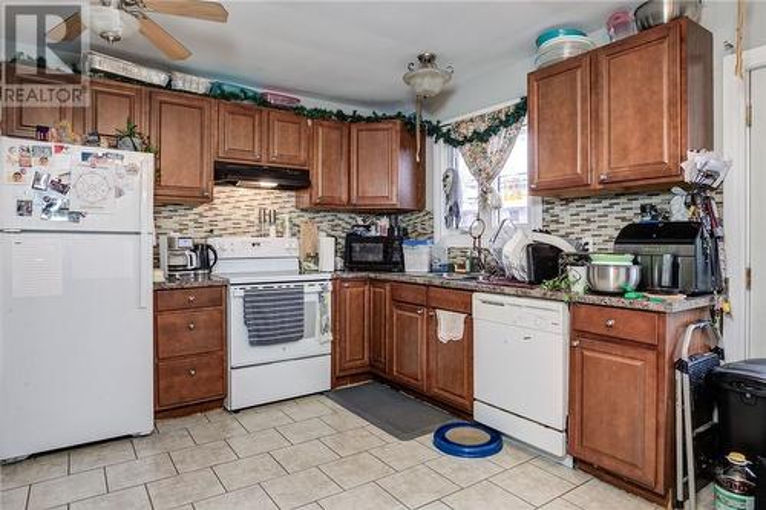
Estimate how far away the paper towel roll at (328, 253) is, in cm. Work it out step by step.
Opposite edges: (327, 235), (326, 272)
Real span ~ 31.1 cm
Apparent span = sqrt((327 - 326)**2 + (272 - 235)**2) = 37 px
Focal length ~ 460 px
Distance from the camera = focal length * real span / apparent span = 460 * 31.1 / 37 = 386.6 cm
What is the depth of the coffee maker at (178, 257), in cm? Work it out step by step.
Opposite edges: (166, 233), (166, 281)
Real span ~ 35.3 cm
Apparent span = 281 - 233 = 48 px
Distance from the camera = focal length * real span / apparent span = 460 * 35.3 / 48 = 338.3 cm
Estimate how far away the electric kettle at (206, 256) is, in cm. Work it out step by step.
Opposite edges: (206, 242), (206, 270)
Real span ~ 21.7 cm
Apparent span = 270 - 242 = 28 px
Distance from the camera = focal length * real span / apparent span = 460 * 21.7 / 28 = 356.5 cm
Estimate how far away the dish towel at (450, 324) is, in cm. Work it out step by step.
Opposite edges: (445, 310), (445, 343)
Real span ~ 22.4 cm
Apparent span = 343 - 310 = 33 px
Distance from the camera = focal length * real span / apparent span = 460 * 22.4 / 33 = 312.2 cm
